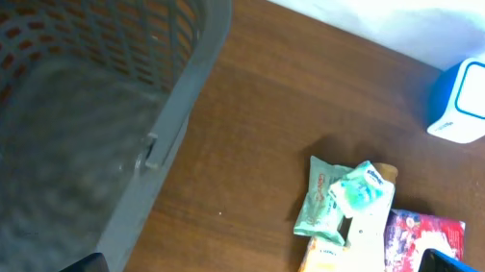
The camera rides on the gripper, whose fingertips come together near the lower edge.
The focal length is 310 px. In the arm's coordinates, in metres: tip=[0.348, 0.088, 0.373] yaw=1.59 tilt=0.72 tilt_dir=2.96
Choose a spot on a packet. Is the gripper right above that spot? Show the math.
Packet: at (319, 218)
Spot straight below the gripper: (219, 243)
Offset right in the picture ≈ 0.144 m
Offset up in the picture ≈ 0.038 m
Picture right, in the arm's axes = (cos(yaw), sin(yaw)) = (cos(1.59), sin(1.59)) = (-0.019, 1.000)
Picture up, in the arm's axes = (-sin(yaw), cos(yaw)) = (-1.000, -0.019)
Move = offset right * picture right + offset up * picture up = 0.144 * (-0.019, 1.000) + 0.038 * (-1.000, -0.019) = (-0.041, 0.143) m
Goal = tip + move = (0.348, 0.088) + (-0.041, 0.143) = (0.307, 0.231) m
Distance to move = sqrt((-0.041)^2 + 0.143^2) = 0.149 m
Lined up (within 0.02 m)? 0.149 >= 0.02, so no
